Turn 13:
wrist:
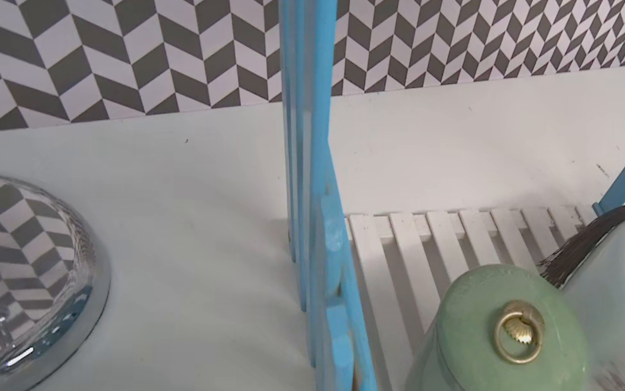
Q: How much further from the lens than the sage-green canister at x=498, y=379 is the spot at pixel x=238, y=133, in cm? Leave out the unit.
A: 24.0
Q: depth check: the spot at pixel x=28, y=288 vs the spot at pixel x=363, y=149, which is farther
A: spot at pixel x=363, y=149
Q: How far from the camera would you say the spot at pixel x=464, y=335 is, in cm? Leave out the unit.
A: 18.8
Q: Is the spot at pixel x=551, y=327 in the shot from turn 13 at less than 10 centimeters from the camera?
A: no
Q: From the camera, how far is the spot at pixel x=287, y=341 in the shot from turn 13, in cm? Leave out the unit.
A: 28.8
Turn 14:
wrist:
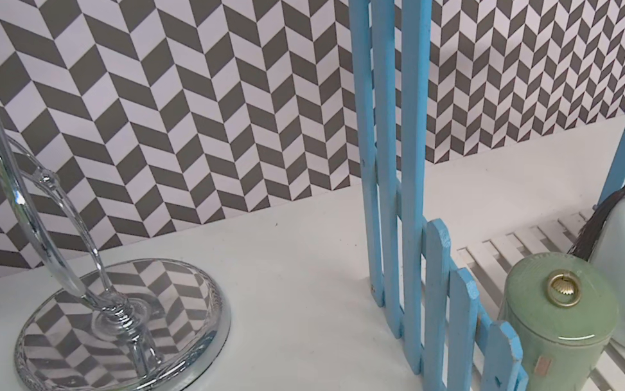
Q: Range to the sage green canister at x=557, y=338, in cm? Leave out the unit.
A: 24.4
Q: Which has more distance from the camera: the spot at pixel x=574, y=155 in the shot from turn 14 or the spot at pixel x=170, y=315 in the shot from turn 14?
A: spot at pixel x=574, y=155 in the shot from turn 14
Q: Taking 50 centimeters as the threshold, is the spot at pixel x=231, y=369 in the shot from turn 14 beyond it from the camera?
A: no
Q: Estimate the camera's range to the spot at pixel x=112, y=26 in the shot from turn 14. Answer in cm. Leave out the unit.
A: 42.3
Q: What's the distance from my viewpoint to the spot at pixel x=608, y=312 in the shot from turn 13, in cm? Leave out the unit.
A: 21.3
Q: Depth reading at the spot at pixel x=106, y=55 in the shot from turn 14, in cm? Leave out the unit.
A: 43.1
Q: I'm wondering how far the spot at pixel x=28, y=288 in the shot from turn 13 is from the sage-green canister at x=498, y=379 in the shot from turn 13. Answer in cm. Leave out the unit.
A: 25.5
